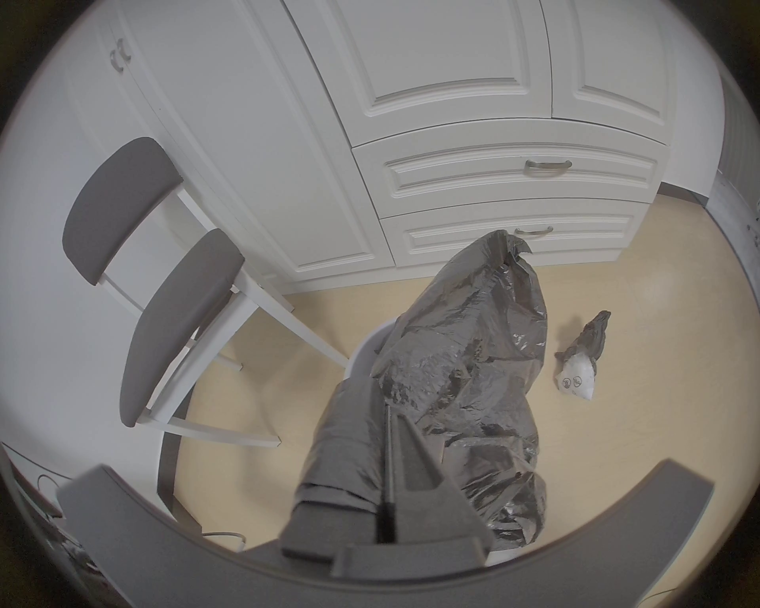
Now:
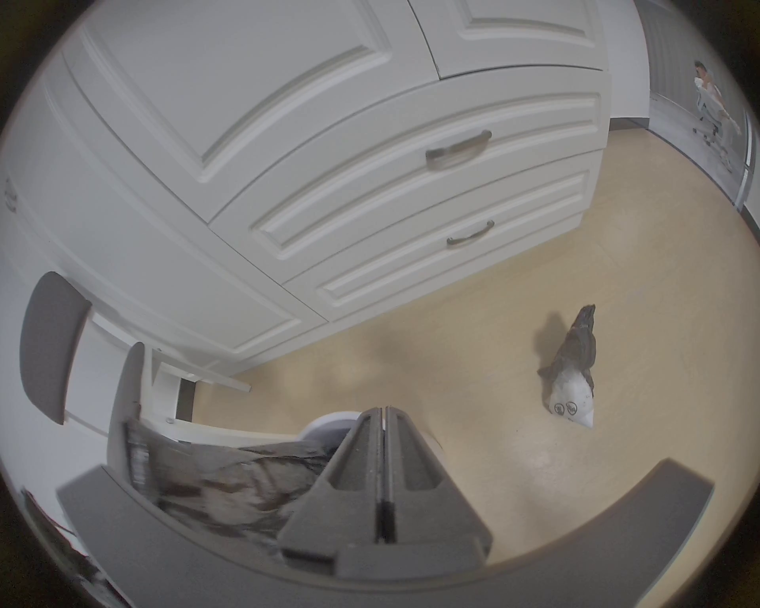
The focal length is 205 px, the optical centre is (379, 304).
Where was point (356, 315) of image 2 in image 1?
[419, 269]
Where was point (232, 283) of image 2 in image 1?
[339, 203]
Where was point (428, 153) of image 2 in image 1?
[527, 162]
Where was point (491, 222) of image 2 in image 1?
[550, 228]
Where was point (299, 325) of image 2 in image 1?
[370, 262]
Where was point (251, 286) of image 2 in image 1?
[354, 211]
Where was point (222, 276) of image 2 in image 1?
[335, 194]
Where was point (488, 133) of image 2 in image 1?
[569, 163]
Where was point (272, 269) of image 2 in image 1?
[380, 203]
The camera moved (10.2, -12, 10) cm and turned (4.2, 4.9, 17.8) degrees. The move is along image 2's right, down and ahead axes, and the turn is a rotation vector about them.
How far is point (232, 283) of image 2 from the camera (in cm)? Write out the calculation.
In image 1: (339, 203)
Lens distortion: too large to triangulate
Depth by eye ≈ 36.3 cm
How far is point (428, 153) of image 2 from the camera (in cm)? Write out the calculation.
In image 1: (527, 162)
Lens distortion: too large to triangulate
Depth by eye ≈ 24.9 cm
